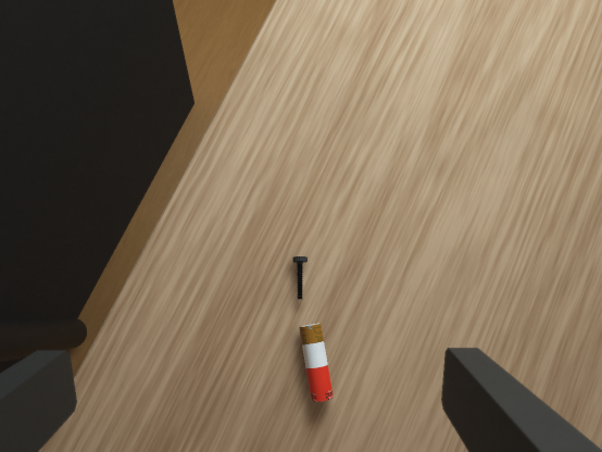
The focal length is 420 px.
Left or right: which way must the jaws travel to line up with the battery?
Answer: right
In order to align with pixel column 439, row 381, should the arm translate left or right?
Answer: right
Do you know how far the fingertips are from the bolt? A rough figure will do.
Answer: 30 centimeters
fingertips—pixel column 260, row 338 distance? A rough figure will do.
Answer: 30 centimeters
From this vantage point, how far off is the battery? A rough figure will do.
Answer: 39 centimeters
